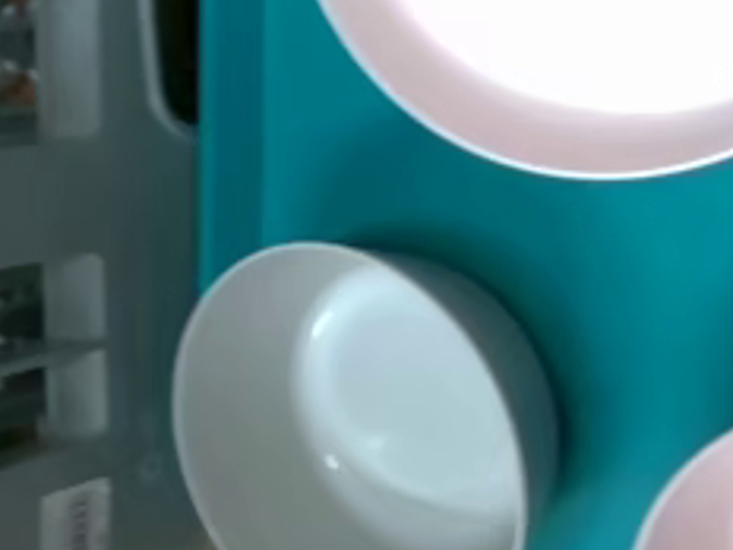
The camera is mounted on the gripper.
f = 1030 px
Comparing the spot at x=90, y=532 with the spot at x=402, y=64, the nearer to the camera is the spot at x=402, y=64.
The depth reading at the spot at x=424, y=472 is thirteen inches.
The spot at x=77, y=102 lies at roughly twelve inches from the camera.
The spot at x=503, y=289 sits twelve inches from the camera.
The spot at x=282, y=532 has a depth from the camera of thirteen inches.
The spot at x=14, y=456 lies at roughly twelve inches from the camera.
